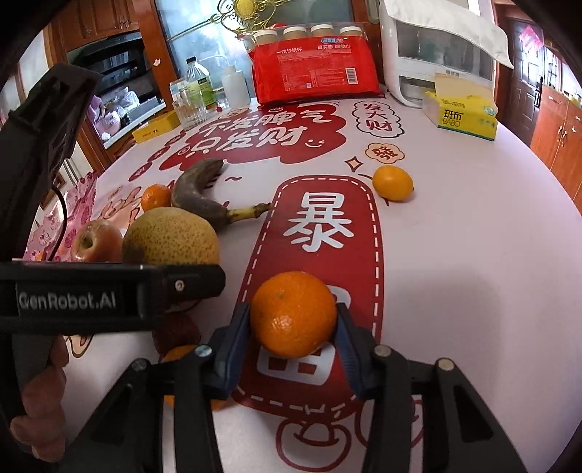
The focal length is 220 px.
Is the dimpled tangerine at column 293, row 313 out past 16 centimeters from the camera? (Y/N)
N
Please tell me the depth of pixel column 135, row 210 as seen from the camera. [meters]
Around 0.255 meters.
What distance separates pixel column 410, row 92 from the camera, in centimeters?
Close to 32.8 centimeters.
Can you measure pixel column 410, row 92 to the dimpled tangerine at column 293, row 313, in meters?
It's about 0.492 meters.
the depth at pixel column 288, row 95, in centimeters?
Around 39.8 centimeters.
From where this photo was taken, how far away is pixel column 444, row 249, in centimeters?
Depth: 14.3 centimeters.
